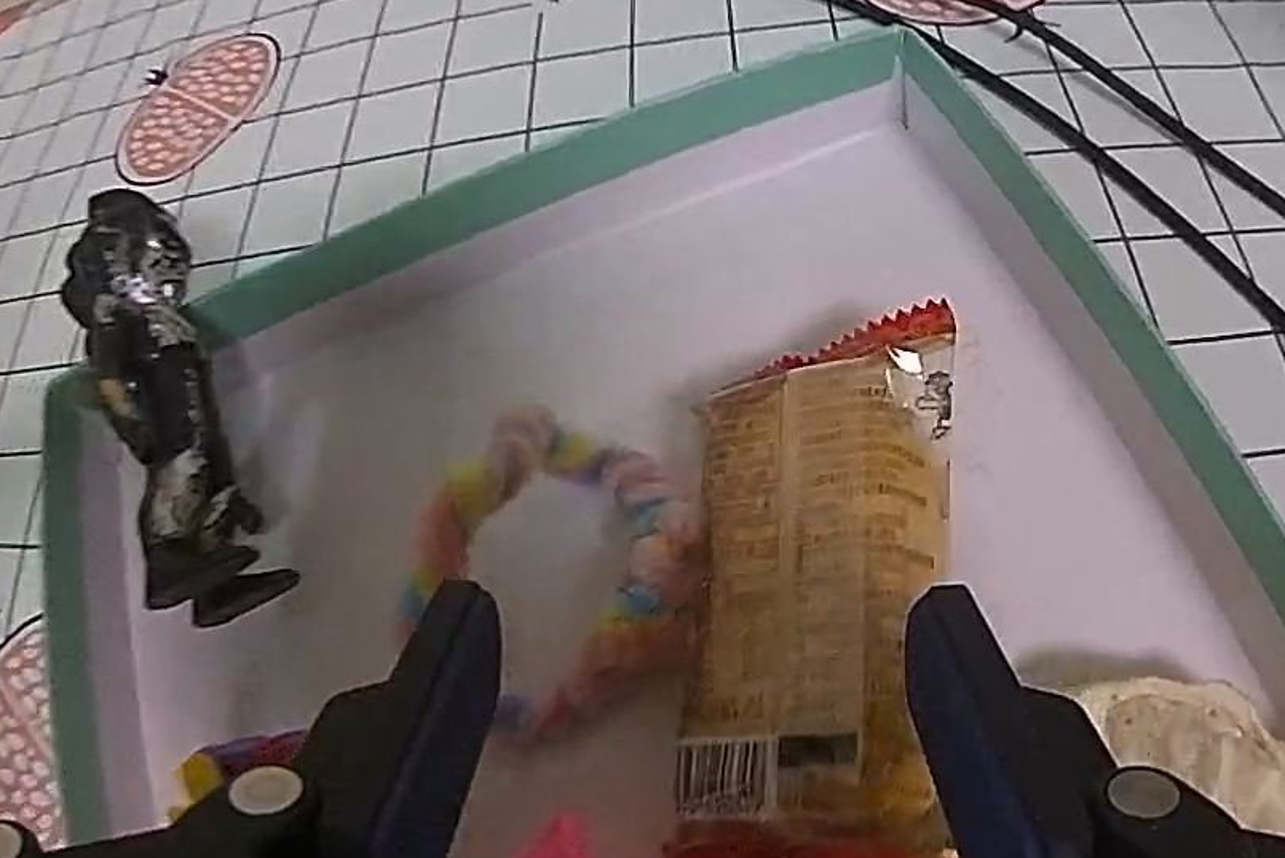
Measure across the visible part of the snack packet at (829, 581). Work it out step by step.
Physical span ≈ 3.8 cm
Edges: (704, 579), (932, 583)
Span in pixels = √((932 - 704)² + (583 - 579)²) = 228 px
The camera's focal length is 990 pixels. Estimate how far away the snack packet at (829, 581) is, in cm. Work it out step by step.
Distance from the camera = focal length × physical span / span in pixels = 990 × 3.8 / 228 = 16.5 cm
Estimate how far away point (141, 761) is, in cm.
17.8
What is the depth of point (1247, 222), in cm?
21.2
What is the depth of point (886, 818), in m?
0.131
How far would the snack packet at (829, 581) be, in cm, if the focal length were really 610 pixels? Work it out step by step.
Distance from the camera = focal length × physical span / span in pixels = 610 × 3.8 / 228 = 10.2 cm
